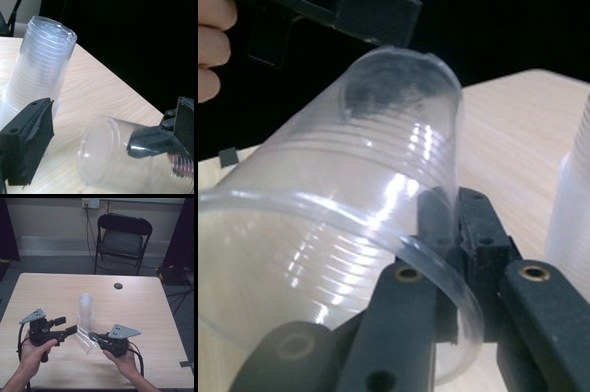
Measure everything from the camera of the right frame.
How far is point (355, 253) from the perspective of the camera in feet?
0.581

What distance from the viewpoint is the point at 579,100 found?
491 millimetres

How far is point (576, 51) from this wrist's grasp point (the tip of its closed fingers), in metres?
1.344

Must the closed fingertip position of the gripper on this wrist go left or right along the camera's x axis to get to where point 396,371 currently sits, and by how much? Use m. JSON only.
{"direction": "left", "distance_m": 0.016}

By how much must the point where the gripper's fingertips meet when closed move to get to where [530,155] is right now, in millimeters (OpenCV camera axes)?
(134, -51, 271)

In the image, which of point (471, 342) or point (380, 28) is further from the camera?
point (380, 28)

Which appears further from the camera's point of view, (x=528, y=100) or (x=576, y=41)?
(x=576, y=41)

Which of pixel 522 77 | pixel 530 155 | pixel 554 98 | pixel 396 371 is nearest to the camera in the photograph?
pixel 396 371

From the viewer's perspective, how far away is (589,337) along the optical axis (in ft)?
0.172

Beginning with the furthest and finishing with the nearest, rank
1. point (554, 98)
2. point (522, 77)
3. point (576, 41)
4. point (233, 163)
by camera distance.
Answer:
point (576, 41)
point (522, 77)
point (554, 98)
point (233, 163)

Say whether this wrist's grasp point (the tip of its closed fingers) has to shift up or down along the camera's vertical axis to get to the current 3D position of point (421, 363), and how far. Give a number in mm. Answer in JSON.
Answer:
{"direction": "down", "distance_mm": 18}

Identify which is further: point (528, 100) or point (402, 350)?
point (528, 100)

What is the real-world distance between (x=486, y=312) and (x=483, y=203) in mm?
37

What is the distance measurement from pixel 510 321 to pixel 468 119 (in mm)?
427

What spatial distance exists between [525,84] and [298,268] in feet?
1.706

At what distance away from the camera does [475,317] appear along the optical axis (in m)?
0.079

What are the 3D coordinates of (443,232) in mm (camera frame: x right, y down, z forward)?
(12, 9, 87)

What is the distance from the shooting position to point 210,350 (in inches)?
9.22

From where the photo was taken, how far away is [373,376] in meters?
0.050

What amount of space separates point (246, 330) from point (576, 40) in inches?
53.66

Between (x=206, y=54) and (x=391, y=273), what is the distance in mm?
176

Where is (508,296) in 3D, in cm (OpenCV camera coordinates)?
(2.3, 2.0, 6.9)

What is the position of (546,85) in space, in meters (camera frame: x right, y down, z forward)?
(0.244, -0.176, 0.550)

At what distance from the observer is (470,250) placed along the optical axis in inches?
3.30

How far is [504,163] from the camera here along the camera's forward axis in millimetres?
376

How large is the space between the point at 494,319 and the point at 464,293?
0.010 meters

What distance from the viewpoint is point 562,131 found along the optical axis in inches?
16.56
